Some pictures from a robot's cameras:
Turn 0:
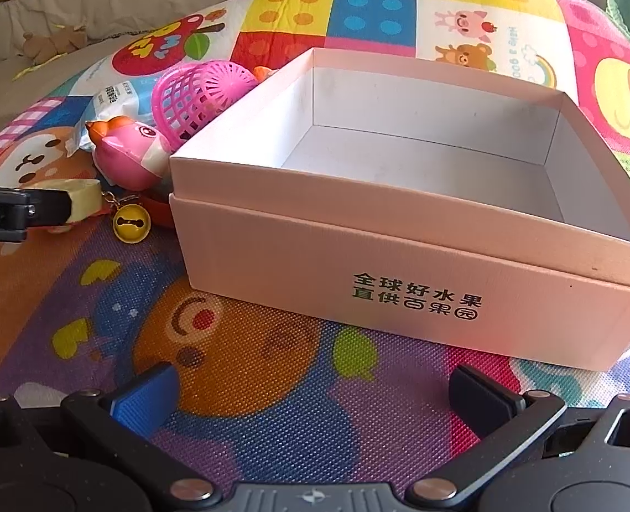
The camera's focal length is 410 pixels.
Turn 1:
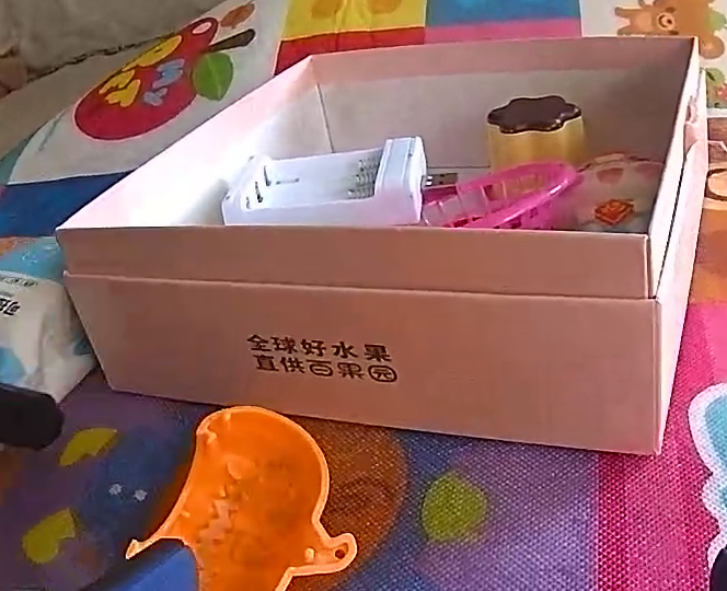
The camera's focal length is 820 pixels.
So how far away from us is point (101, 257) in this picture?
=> 10.5 in
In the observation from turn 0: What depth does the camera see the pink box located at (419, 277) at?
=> 5.7 in
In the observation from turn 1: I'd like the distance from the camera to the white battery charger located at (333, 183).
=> 13.4 in
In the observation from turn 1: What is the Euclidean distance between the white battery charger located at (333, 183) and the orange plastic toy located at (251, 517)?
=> 6.8 in
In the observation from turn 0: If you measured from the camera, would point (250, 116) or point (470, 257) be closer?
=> point (470, 257)
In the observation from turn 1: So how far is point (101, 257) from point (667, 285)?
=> 7.1 in
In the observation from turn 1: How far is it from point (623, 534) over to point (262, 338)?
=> 4.8 in
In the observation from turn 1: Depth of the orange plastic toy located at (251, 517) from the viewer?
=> 8.1 in
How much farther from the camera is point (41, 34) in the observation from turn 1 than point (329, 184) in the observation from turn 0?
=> 53.0 in
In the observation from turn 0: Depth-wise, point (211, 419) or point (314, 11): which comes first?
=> point (211, 419)
